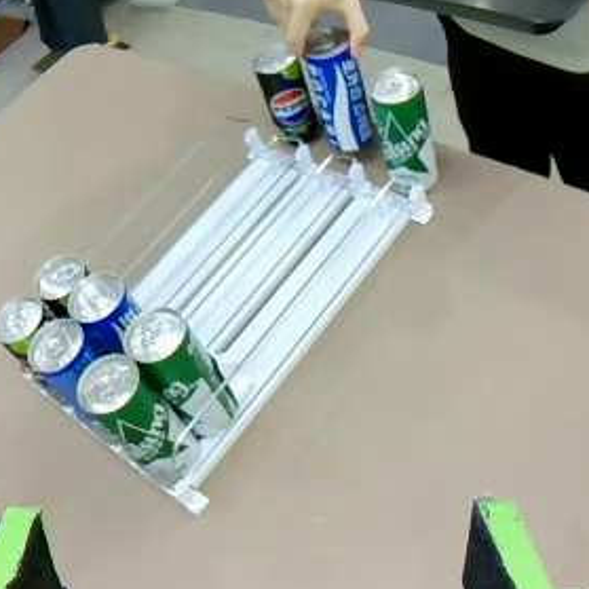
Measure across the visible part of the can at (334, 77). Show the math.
Actual size ≈ 13.7 cm
Edges: (320, 28), (355, 150)
Apparent size = √((355 − 320)² + (150 − 28)²) = 127 px
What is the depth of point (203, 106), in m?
0.983
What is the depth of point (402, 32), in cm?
248.3
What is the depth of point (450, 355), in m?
0.661
